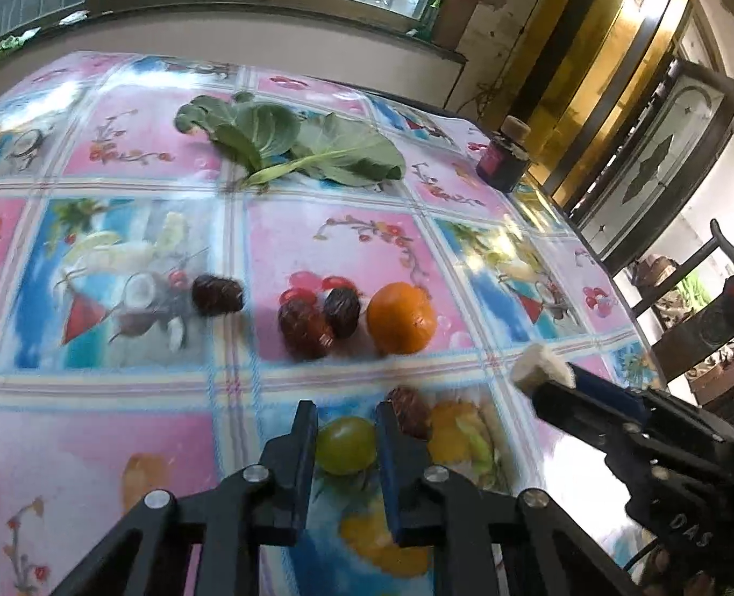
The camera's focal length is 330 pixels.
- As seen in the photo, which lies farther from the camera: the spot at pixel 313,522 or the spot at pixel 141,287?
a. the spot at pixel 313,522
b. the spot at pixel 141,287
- b
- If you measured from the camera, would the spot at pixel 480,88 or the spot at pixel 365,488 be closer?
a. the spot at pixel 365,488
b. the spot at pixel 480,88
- a
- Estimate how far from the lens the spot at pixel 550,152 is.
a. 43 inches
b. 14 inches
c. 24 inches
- a
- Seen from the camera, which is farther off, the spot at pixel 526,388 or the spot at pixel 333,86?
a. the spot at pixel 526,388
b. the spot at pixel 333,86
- b
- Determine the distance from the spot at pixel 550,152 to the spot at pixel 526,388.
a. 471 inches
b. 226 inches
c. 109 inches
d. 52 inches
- d
